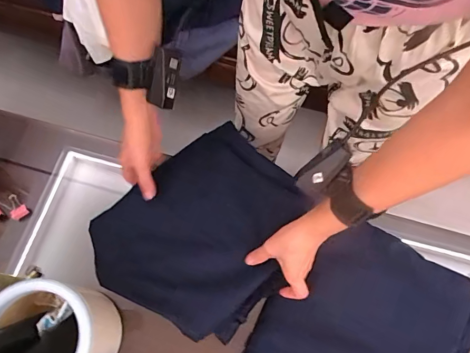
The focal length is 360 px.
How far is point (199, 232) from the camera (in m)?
0.51
